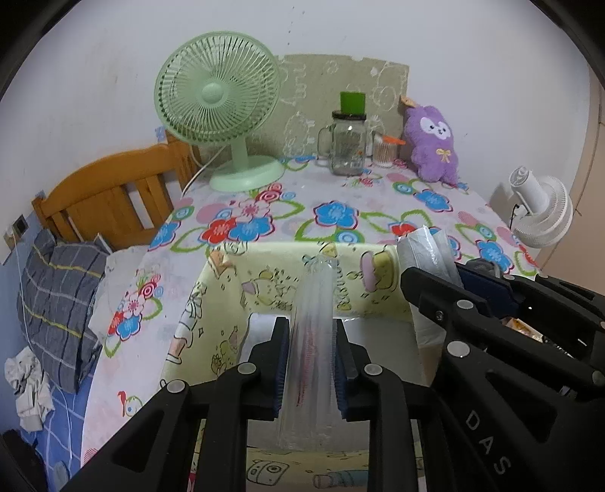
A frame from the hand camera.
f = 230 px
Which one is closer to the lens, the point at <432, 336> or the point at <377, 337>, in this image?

point at <432, 336>

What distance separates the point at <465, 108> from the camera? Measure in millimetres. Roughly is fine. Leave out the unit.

442

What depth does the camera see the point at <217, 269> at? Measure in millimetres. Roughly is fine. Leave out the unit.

168

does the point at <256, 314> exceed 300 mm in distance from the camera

No.

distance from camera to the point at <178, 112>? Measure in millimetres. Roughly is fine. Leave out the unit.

284

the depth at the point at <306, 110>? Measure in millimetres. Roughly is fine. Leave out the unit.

493

